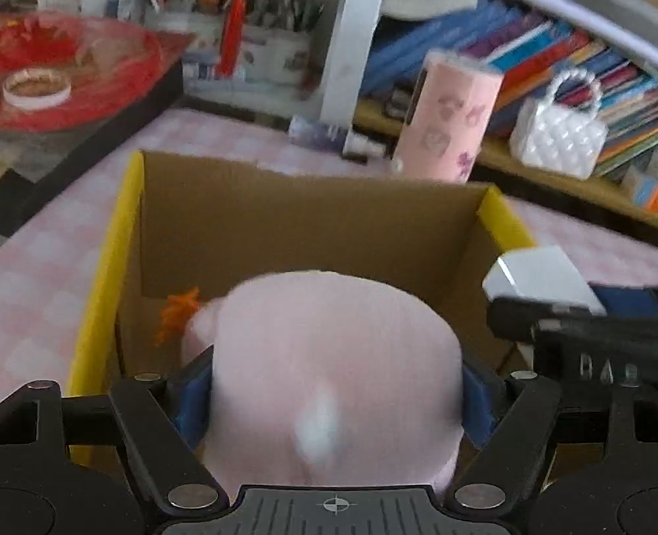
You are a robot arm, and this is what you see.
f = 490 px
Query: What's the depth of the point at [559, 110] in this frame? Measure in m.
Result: Around 0.56 m.
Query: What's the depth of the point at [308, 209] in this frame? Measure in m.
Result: Around 0.31 m.
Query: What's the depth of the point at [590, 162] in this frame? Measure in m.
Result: Around 0.59 m.
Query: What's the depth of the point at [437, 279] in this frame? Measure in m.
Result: Around 0.37 m.
